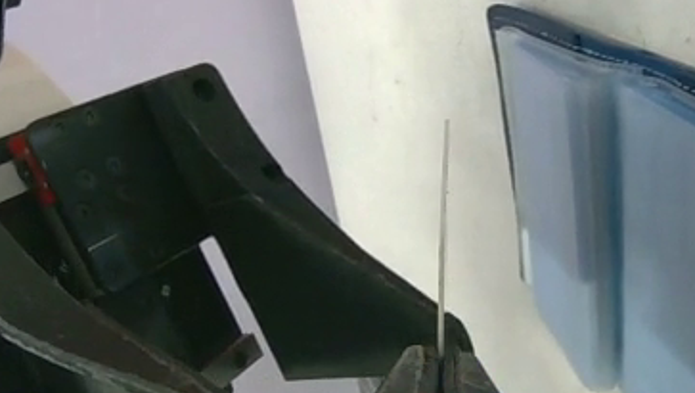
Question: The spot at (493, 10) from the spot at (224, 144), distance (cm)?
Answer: 9.4 cm

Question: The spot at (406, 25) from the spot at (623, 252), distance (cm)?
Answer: 21.4 cm

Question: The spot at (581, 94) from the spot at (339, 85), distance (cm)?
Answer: 39.5 cm

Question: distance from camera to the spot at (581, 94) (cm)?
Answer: 20.7 cm

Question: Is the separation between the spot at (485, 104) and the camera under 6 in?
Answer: No

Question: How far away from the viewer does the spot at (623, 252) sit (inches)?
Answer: 8.3 in

